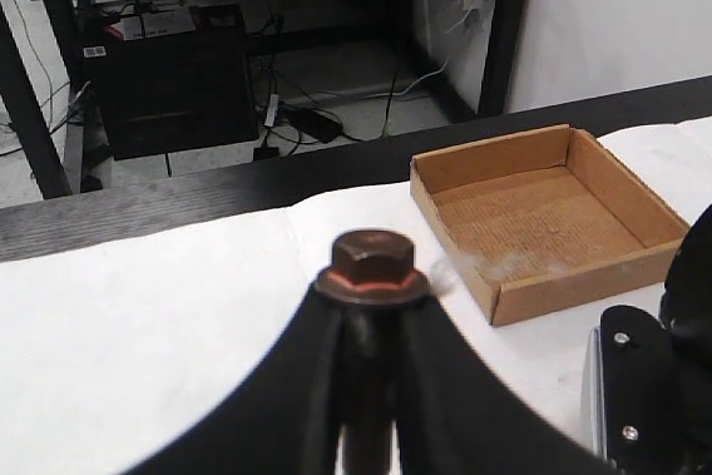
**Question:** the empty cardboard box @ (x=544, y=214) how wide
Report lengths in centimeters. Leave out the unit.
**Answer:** 17.1

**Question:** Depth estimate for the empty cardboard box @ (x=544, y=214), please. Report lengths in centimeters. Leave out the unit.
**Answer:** 51.4

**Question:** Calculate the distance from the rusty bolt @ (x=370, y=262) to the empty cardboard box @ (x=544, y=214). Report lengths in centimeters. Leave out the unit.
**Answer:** 43.5

